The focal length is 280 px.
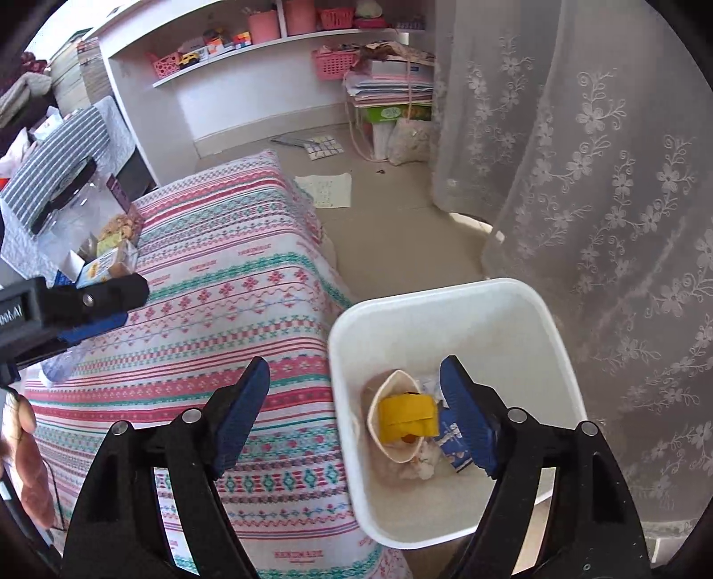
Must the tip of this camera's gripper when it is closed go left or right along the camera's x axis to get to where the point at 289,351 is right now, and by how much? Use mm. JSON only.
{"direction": "left", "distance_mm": 59}

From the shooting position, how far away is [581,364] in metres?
0.284

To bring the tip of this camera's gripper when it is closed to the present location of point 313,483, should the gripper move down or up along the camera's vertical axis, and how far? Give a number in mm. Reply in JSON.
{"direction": "down", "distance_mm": 108}

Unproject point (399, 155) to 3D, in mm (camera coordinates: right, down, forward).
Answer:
(132, -424, 777)

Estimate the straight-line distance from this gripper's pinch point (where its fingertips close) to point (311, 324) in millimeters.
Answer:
130

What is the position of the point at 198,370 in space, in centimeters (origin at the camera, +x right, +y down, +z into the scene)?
(-15.0, 7.5, 22.2)

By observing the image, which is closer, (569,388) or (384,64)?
(569,388)

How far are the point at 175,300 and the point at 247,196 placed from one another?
17.6cm

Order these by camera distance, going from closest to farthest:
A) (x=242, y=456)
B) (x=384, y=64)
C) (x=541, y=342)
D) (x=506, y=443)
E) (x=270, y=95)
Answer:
(x=506, y=443) < (x=242, y=456) < (x=541, y=342) < (x=384, y=64) < (x=270, y=95)

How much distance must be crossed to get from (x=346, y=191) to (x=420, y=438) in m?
0.656

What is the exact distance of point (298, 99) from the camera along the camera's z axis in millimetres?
915

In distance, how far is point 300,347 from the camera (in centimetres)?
23.1

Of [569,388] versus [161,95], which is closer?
[569,388]

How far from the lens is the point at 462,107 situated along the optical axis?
1.412 feet

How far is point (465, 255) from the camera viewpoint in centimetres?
60.8

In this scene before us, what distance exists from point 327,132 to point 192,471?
1.175m

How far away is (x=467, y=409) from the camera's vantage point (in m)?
0.084

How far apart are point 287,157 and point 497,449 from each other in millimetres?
1032

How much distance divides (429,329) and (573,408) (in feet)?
0.584

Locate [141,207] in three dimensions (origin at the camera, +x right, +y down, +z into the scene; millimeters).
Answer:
(-385, -149, 364)

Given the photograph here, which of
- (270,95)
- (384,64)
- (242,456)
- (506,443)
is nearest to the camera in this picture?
(506,443)

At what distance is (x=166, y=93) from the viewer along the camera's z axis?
0.627m

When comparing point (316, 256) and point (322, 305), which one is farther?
point (316, 256)

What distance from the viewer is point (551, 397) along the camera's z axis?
21.3 cm

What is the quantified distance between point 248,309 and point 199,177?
0.988ft

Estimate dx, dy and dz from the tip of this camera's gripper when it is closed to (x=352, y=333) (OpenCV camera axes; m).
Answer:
(-0.005, 0.002, 0.119)

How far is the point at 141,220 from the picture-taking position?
1.122 feet
